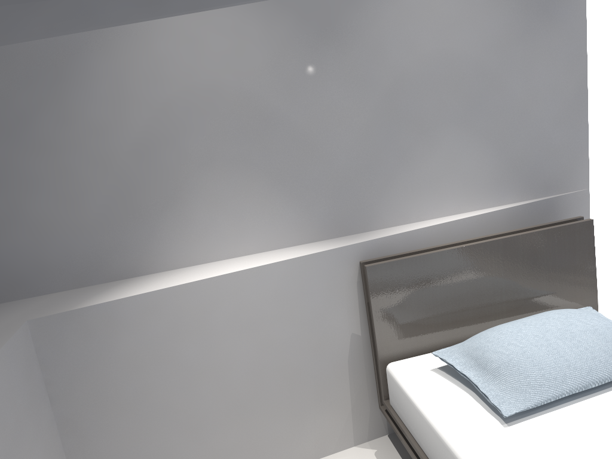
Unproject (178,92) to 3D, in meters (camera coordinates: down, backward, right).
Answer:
(-0.52, -2.01, -0.48)

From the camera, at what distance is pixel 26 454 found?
1.62 metres

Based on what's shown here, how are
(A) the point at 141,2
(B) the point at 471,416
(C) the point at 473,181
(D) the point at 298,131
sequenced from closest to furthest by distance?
1. (B) the point at 471,416
2. (A) the point at 141,2
3. (D) the point at 298,131
4. (C) the point at 473,181

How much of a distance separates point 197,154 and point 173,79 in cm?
29

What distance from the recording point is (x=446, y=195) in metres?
2.34

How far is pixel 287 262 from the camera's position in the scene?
206 centimetres

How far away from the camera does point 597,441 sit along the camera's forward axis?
1.52 meters

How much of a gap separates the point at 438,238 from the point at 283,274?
699 millimetres

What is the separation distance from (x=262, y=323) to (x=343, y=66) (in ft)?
3.53

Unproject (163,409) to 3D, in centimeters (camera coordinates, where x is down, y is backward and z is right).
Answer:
(68, -200, -54)

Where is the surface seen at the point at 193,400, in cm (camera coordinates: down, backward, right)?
(66, -204, -43)

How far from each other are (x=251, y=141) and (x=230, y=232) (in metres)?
0.37

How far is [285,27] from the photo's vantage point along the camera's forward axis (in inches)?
80.7

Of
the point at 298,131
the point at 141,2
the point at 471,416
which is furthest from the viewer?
the point at 298,131

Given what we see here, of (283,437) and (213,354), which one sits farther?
(283,437)

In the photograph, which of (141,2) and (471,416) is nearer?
(471,416)

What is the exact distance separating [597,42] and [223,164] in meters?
2.84

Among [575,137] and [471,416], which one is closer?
[471,416]

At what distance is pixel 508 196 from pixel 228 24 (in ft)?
4.67

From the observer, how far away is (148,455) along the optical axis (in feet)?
6.62

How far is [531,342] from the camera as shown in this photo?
5.99 feet

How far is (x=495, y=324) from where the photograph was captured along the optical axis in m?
2.24

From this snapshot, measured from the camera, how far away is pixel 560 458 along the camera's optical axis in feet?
4.83
